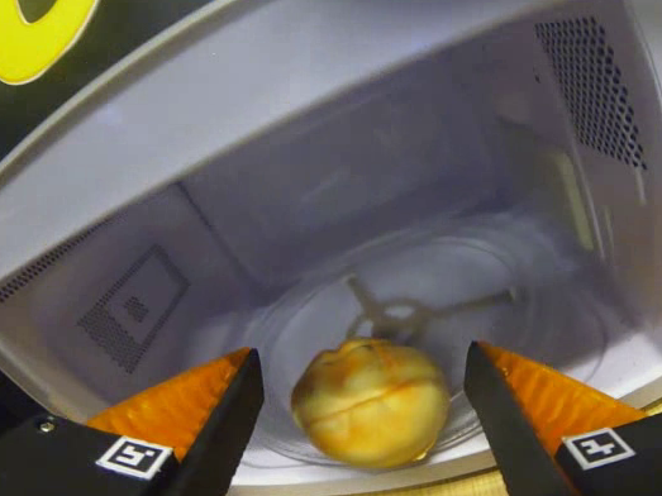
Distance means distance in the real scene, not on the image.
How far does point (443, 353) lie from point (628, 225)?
0.451 feet

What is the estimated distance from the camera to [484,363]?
135mm

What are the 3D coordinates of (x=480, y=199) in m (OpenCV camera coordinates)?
(0.135, -0.048, 0.355)

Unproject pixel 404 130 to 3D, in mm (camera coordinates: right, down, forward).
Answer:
(64, -116, 344)

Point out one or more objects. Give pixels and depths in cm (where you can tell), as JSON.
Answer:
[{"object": "microwave", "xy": [427, 137], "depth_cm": 34.5}, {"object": "food", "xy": [371, 400], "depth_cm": 15.4}, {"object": "glass turntable", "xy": [503, 289]}]

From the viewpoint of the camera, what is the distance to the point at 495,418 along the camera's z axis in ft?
0.37

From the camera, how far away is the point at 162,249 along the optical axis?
1.176 ft

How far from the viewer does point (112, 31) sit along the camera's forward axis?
372mm

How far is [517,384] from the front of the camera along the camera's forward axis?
4.51 inches

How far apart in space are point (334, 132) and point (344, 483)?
309 mm

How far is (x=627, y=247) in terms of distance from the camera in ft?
0.49

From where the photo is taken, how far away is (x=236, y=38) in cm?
7.6

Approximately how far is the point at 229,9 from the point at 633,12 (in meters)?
0.10

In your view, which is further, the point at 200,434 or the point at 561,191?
the point at 561,191

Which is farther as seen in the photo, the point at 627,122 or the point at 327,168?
the point at 327,168

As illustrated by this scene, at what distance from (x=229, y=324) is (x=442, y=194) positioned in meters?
0.24

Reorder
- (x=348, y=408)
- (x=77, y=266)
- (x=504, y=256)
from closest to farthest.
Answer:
(x=348, y=408) < (x=77, y=266) < (x=504, y=256)

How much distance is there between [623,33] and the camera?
0.251 ft
